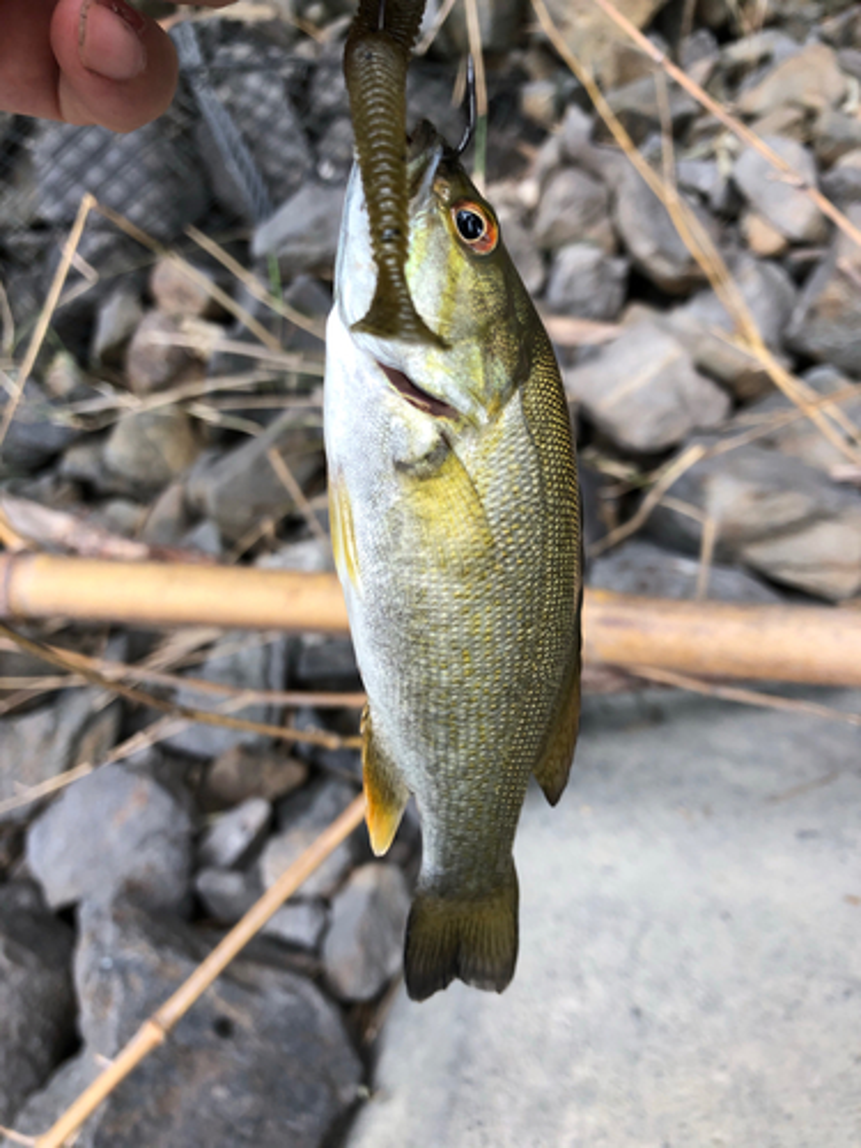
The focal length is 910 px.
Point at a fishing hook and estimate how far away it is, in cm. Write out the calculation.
Position in the image: (469, 106)
Endpoints: (458, 157), (471, 53)
Size in pixels = sqrt((471 - 458)^2 + (157 - 53)^2) = 105 px
Physical size ≈ 2.2 cm
Distance from the camera = focal length * physical size / size in pixels = 910 * 2.2 / 105 = 19.1 cm
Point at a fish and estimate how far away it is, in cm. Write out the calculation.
Position in the image: (455, 556)
Endpoints: (428, 122), (476, 983)
Size in pixels = sqrt((476 - 428)^2 + (983 - 122)^2) = 862 px
Physical size ≈ 20.0 cm
Distance from the camera = focal length * physical size / size in pixels = 910 * 20.0 / 862 = 21.1 cm
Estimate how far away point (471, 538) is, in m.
0.206
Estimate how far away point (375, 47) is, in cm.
15.9
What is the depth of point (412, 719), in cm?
21.9
